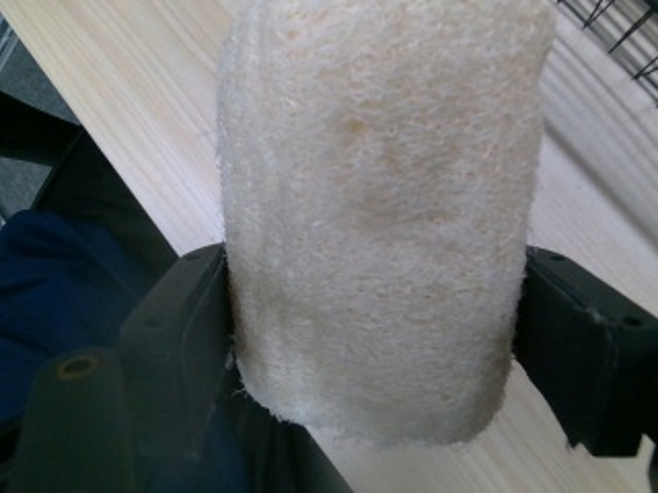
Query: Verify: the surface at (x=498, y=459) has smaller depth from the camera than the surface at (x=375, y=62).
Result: no
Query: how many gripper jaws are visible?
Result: two
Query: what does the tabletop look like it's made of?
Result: light wood or wood laminate
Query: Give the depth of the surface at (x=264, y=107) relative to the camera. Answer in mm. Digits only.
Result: 66
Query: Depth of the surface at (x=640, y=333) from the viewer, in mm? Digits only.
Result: 66
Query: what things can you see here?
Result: a loofah, black gripper jaws, a table, some black wire, dark blue fabric
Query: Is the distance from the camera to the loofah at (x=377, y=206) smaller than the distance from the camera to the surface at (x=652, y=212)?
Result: yes
